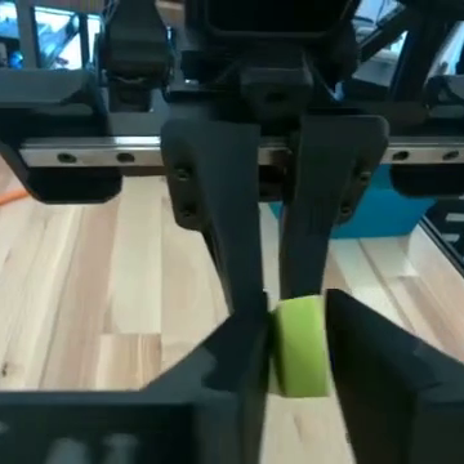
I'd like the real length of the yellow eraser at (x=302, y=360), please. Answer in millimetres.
roughly 20mm
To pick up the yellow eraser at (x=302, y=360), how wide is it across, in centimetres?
roughly 1.1cm
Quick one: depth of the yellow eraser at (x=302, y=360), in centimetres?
roughly 8.5cm
